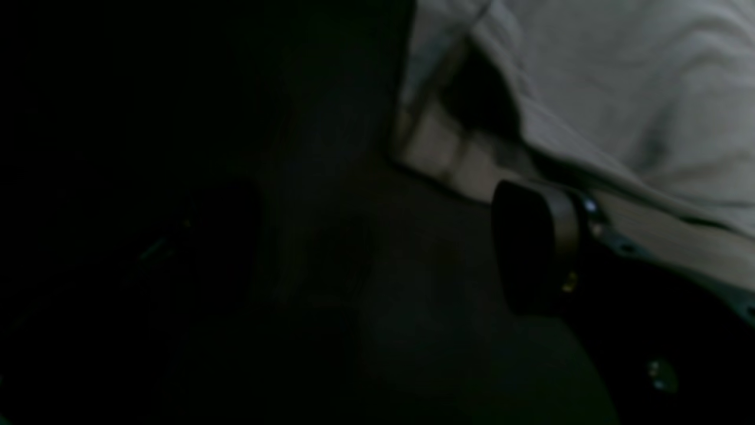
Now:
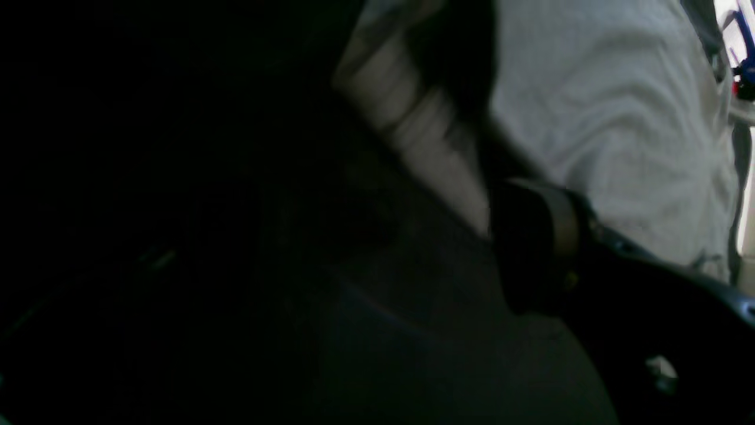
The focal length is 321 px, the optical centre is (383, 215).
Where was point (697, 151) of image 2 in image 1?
out of view
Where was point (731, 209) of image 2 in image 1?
out of view
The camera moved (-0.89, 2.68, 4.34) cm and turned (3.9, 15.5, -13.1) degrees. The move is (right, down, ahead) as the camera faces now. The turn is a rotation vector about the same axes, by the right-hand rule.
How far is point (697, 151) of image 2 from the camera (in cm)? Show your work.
Same point in image 1: out of view, so can't triangulate
Depth: about 39.9 cm
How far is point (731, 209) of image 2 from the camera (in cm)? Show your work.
Same point in image 1: out of view, so can't triangulate
Depth: about 51.3 cm
